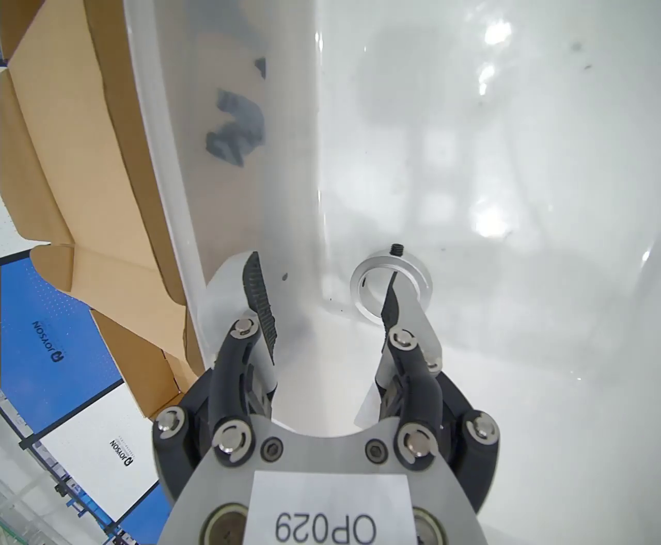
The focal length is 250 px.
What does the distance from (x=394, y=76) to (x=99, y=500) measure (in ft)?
11.500

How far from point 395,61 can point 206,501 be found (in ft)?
0.608

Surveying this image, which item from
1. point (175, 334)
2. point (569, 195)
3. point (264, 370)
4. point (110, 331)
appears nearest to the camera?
point (264, 370)

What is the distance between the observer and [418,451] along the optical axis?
6.2 cm

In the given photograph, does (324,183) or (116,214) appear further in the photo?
(116,214)

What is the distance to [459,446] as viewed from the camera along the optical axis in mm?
70

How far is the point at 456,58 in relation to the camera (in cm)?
10.7

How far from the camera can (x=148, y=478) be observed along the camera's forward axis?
2.385 metres

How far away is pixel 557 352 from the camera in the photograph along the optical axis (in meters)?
0.140

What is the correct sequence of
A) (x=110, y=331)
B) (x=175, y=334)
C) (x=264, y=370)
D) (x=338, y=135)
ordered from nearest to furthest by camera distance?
1. (x=264, y=370)
2. (x=338, y=135)
3. (x=175, y=334)
4. (x=110, y=331)

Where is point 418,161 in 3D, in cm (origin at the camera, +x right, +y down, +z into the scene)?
(5.5, -6.3, 13.3)

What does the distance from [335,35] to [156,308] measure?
0.750ft

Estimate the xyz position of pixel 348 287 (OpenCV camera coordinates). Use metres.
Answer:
(0.023, 0.008, 0.185)

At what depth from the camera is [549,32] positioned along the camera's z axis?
8.8 cm

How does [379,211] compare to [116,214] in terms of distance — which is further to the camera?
[116,214]

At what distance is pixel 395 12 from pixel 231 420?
7.18 inches

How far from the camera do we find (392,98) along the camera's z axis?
126mm

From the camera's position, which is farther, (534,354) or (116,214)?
(116,214)

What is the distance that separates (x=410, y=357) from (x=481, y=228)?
9.5 centimetres

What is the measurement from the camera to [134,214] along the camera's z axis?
0.622 ft

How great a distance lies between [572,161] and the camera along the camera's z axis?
103 mm

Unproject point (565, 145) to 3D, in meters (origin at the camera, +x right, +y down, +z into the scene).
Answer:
(0.111, -0.059, 0.102)
